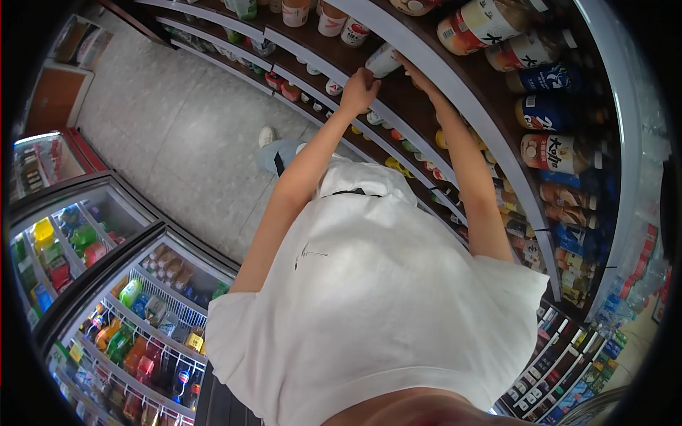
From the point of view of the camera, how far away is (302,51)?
46.0 centimetres

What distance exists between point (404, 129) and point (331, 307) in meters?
0.535

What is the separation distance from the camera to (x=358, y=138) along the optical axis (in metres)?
1.082

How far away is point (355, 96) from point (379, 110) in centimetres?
18.4

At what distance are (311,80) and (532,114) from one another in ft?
2.421

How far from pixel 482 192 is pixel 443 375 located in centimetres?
28.6

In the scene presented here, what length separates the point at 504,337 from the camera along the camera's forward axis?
0.146 meters

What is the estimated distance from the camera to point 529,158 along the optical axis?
0.295 metres

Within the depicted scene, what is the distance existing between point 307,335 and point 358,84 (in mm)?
446

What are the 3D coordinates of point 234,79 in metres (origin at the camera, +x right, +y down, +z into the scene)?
(-0.642, -0.771, 1.004)

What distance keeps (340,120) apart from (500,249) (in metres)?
0.359

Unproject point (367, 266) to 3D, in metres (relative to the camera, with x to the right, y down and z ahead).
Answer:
(0.025, 0.059, 0.226)

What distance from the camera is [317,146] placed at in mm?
368

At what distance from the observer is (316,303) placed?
0.648ft

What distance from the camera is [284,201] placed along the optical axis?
12.98 inches

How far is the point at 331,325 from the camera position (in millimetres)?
181

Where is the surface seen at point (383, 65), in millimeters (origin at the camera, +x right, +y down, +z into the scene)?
(94, -337, 422)

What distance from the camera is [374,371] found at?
143mm
